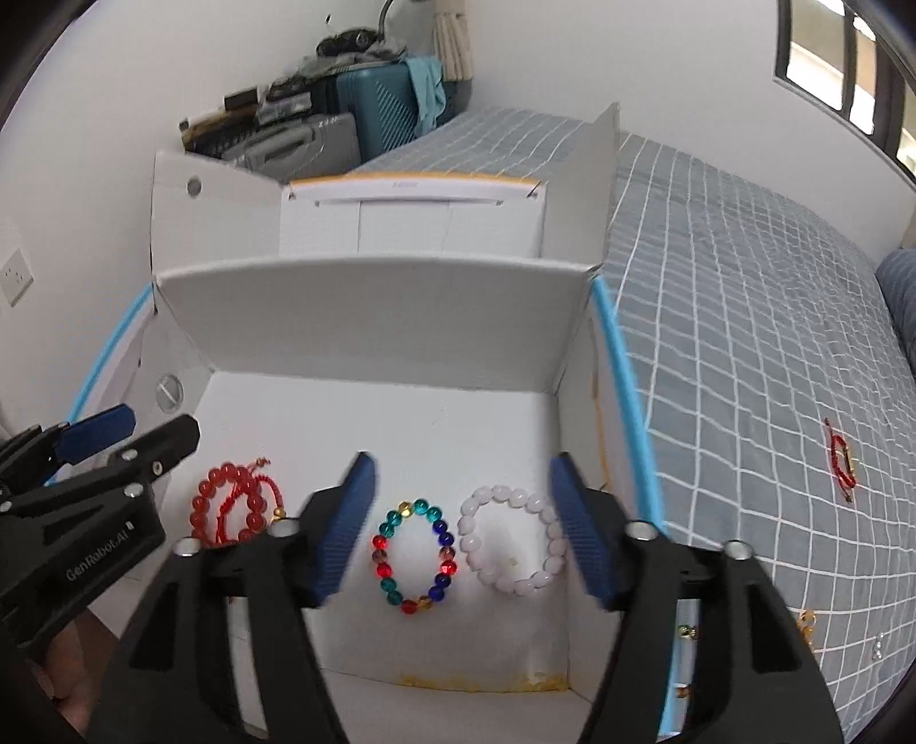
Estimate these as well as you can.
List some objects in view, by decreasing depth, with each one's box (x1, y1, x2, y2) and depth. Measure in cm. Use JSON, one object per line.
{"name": "light blue cloth", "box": [404, 56, 447, 137], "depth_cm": 74.6}
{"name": "teal suitcase", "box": [337, 63, 418, 163], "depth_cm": 69.5}
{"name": "gray suitcase", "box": [223, 113, 361, 183], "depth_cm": 62.0}
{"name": "white cardboard box", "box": [76, 106, 661, 744], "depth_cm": 23.7}
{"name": "red bead bracelet", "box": [189, 458, 286, 547], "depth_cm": 21.3}
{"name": "colorful bead bracelet", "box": [372, 498, 457, 615], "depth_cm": 18.1}

